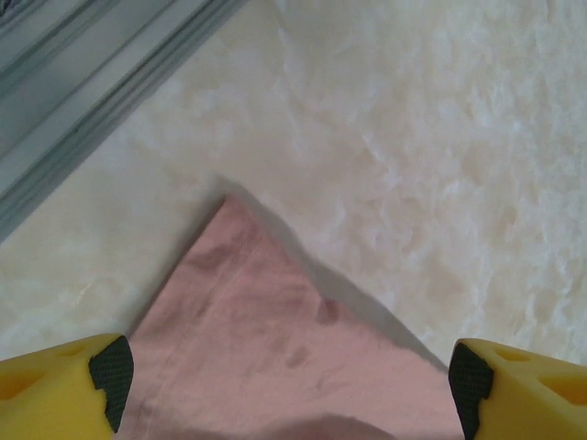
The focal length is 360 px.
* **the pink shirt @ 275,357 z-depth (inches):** 7.8
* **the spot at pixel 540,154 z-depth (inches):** 11.7
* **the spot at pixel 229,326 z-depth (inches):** 7.1
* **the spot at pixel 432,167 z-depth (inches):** 9.4
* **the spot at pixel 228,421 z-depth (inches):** 7.5
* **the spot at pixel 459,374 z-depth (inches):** 3.5
